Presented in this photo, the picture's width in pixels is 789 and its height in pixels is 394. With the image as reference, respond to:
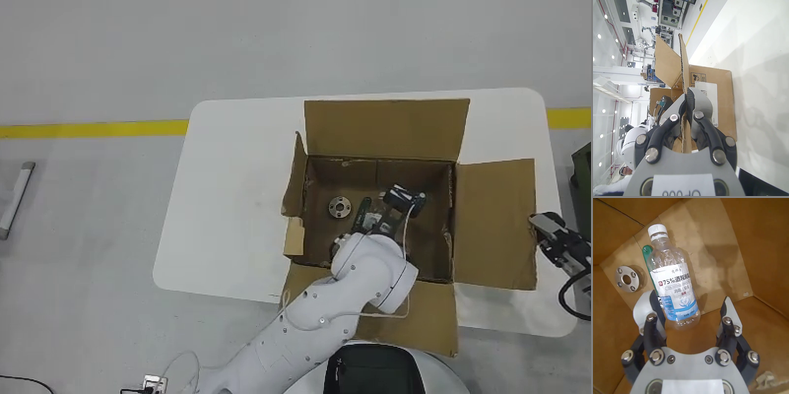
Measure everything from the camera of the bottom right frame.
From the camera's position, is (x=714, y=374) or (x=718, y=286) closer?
(x=714, y=374)

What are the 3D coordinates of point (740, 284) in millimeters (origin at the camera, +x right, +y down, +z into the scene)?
(108, -25, 193)

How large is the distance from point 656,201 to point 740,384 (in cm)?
23.5

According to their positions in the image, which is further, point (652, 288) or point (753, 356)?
point (652, 288)

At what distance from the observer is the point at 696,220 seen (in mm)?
161

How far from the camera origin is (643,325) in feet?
0.27

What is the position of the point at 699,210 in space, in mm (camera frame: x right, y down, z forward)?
(15, -156, 155)

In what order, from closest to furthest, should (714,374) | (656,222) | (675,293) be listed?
(714,374)
(675,293)
(656,222)

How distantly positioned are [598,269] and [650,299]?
0.22 meters

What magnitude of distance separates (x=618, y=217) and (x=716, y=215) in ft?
0.53

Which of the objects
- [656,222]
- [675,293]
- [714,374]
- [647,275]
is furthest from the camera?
[647,275]

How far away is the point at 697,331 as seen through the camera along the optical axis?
0.18m

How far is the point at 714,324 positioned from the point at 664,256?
0.15m

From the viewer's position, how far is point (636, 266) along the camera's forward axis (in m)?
0.20

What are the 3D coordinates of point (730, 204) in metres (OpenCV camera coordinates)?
(0.061, -0.144, 0.129)

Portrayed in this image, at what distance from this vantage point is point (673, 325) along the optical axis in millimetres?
168

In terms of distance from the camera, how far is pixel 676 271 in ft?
0.46

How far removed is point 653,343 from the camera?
65mm

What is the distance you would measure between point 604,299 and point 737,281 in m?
0.30

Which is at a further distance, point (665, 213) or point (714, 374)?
point (665, 213)

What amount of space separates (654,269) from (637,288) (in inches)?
3.19

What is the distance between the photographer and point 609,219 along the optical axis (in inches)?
4.47

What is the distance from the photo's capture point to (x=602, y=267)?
0.21 metres
